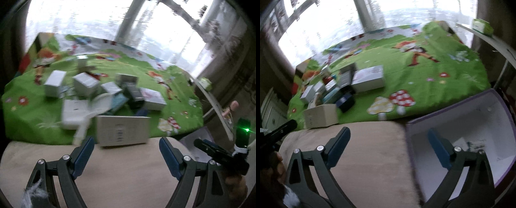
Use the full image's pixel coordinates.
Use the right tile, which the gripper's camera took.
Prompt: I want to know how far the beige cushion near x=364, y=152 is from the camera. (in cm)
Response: The depth is 13.3 centimetres.

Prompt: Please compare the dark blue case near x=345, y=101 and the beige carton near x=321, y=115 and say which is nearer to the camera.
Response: That would be the beige carton.

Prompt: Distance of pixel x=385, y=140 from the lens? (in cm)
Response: 15.7 centimetres or so.

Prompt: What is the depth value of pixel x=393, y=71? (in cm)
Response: 30.6 centimetres, roughly.

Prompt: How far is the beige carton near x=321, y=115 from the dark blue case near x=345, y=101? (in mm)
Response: Close to 73 millimetres.

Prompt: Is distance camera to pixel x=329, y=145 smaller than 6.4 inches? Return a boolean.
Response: True

